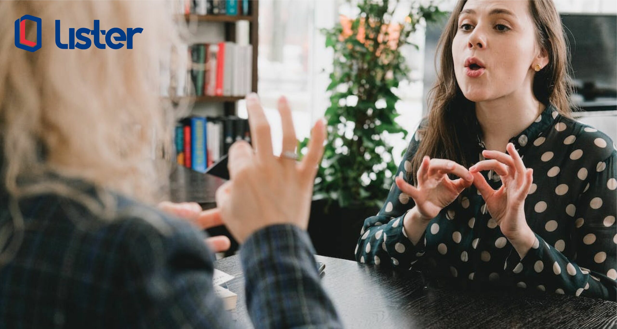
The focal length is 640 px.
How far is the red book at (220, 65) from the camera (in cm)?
373.6
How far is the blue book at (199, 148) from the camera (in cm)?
371.5
